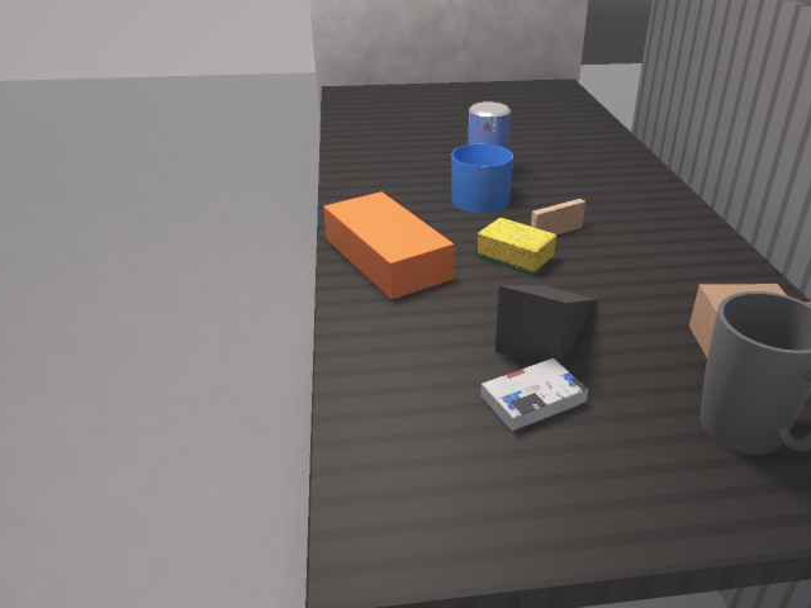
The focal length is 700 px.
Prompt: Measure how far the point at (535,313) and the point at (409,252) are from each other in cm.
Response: 20.2cm

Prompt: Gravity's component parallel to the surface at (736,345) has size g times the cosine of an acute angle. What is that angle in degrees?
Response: 0 deg

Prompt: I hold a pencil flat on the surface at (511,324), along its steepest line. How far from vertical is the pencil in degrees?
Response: 0 deg

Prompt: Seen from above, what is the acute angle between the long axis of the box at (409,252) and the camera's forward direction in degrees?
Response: 30 deg

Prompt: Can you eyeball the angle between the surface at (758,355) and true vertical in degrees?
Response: 1 deg

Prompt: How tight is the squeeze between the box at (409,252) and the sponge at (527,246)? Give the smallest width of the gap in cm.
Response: 6.0cm

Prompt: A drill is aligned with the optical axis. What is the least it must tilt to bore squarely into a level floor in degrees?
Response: 57 deg

